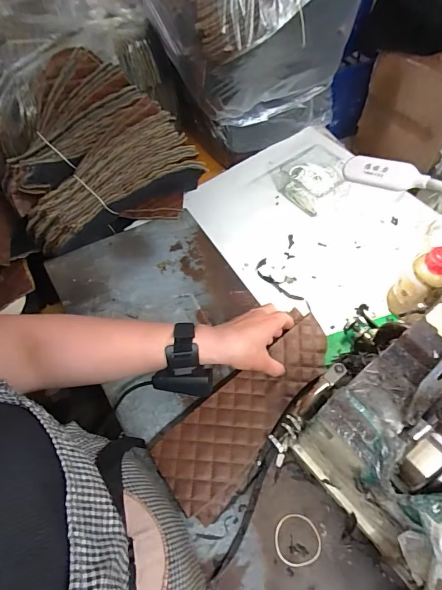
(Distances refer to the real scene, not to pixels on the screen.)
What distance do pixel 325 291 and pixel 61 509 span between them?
18.29 inches

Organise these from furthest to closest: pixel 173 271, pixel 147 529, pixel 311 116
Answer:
pixel 311 116 → pixel 173 271 → pixel 147 529

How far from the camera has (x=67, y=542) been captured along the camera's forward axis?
0.671ft

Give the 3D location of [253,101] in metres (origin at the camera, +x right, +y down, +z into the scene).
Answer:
(0.053, -0.313, 0.628)

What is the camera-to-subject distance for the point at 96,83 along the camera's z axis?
1.928 feet

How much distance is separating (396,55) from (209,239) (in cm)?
137.0

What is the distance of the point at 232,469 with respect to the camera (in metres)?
0.436

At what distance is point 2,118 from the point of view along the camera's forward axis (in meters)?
0.659

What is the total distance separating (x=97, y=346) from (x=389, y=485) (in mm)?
309

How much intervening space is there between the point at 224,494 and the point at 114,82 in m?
0.594

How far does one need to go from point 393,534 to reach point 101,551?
0.309 m

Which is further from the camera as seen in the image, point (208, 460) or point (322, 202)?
point (322, 202)

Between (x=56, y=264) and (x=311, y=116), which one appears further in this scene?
(x=311, y=116)

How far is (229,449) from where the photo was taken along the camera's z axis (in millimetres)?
444

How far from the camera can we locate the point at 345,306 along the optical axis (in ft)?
1.869

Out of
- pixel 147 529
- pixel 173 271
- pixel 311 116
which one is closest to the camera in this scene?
pixel 147 529

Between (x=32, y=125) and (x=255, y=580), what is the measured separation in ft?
2.362

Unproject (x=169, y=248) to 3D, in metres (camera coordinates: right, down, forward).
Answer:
(-0.084, -0.076, 0.627)

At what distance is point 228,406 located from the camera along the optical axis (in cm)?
47.2

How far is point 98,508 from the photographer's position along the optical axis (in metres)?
0.235

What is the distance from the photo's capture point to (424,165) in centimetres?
162.0

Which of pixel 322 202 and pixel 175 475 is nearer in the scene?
pixel 175 475

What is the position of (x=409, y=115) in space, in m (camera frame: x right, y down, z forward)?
(0.726, -0.691, 1.490)
